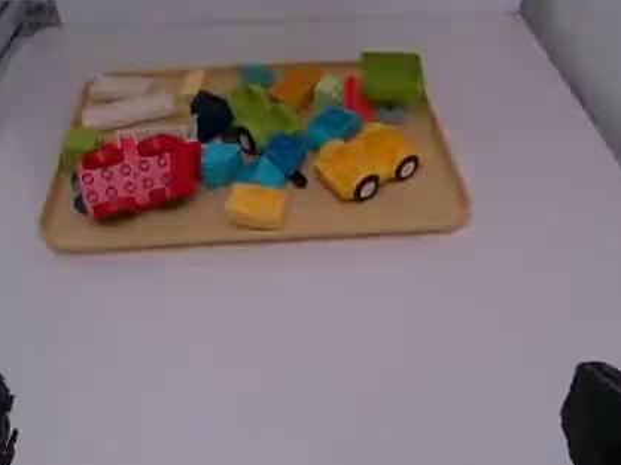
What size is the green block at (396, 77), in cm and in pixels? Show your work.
True span ≈ 6.1 cm
Opposite edges: (362, 77), (422, 77)
Apparent span = 422 - 362 = 60 px
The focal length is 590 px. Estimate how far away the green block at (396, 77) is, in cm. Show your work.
Distance = focal length · true span / apparent span = 590 · 6.1 / 60 = 60.0 cm
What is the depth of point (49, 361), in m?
0.420
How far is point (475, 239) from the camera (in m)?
0.502
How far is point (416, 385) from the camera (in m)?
0.405
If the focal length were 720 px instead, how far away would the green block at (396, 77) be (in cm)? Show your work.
Distance = focal length · true span / apparent span = 720 · 6.1 / 60 = 73.2 cm
